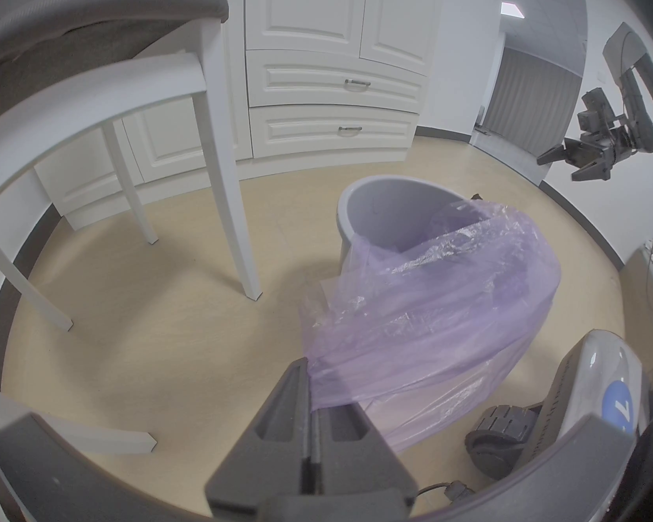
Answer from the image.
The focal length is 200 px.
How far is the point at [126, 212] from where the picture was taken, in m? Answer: Its depth is about 0.528 metres.
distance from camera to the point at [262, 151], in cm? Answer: 65.7 centimetres.
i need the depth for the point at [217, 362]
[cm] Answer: Around 29.3 centimetres.
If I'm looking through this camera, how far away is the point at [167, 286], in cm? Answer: It's roughly 37.0 centimetres from the lens.
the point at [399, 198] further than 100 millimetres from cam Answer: yes
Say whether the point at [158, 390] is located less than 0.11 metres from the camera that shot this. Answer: no
